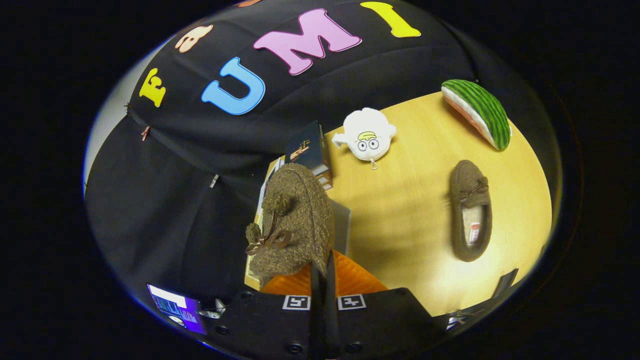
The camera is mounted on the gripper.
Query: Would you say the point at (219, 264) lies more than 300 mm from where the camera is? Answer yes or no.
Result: yes
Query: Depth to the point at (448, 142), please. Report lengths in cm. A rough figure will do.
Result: It's about 36 cm away.
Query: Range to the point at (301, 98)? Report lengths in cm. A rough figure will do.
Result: It's roughly 66 cm from the lens.
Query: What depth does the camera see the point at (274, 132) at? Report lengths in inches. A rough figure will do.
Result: 33 in from the camera.
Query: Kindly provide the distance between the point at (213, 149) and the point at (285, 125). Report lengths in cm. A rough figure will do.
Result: The distance is about 56 cm.
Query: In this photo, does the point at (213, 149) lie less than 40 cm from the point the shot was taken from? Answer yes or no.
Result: no
